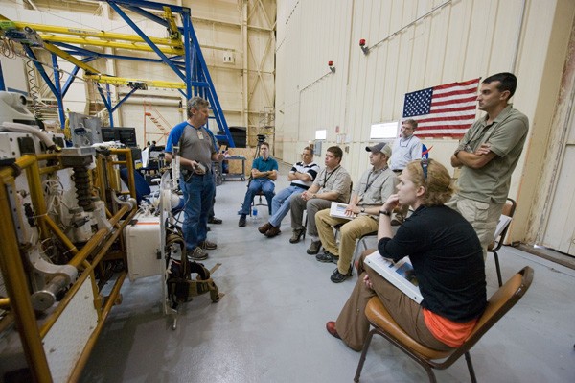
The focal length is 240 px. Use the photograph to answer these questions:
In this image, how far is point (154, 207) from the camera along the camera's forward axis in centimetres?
188

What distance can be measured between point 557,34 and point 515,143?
1.74m

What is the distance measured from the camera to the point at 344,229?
2.18 meters

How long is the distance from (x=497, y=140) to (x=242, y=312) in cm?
214

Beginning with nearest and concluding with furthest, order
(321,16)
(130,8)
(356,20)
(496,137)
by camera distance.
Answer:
(496,137) → (130,8) → (356,20) → (321,16)

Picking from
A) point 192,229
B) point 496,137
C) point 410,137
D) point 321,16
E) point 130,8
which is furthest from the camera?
point 321,16

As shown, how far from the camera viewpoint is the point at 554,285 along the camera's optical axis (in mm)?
2088

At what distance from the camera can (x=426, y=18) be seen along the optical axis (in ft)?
11.2

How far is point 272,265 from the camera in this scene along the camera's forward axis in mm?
2471

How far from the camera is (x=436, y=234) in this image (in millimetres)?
989

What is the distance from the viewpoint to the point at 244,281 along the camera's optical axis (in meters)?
2.17

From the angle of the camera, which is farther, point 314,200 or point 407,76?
point 407,76

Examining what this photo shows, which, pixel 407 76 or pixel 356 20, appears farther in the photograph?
pixel 356 20

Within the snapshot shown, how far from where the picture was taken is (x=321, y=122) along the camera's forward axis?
679 centimetres

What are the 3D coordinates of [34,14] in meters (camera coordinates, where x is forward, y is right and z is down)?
(8.61, -9.03, -6.31)

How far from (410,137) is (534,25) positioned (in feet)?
4.87

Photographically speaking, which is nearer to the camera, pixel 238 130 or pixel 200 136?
pixel 200 136

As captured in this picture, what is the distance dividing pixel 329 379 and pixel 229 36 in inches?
532

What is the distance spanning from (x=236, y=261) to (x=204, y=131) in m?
1.45

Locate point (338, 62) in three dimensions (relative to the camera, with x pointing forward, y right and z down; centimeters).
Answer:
(571, 122, -305)

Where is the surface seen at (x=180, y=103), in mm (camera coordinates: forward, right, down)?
(10992, -4878, -4025)

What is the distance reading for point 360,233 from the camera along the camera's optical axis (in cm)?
217

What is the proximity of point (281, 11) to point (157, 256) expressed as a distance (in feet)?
39.2
